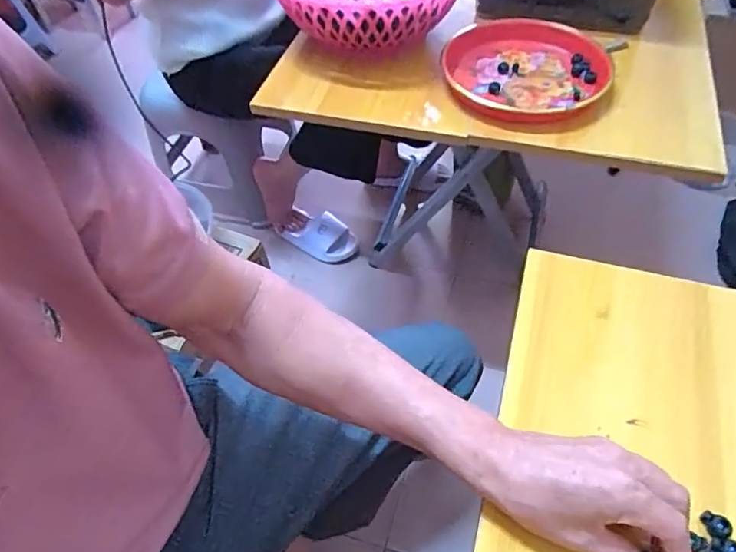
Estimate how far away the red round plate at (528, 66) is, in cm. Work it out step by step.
Endpoints: (441, 66), (612, 78)
Real span ≈ 23.2 cm
Apparent span = √((612 - 441)² + (78 - 66)²) = 171 px
Focal length ≈ 500 px
Distance = focal length · real span / apparent span = 500 · 23.2 / 171 = 67.8 cm
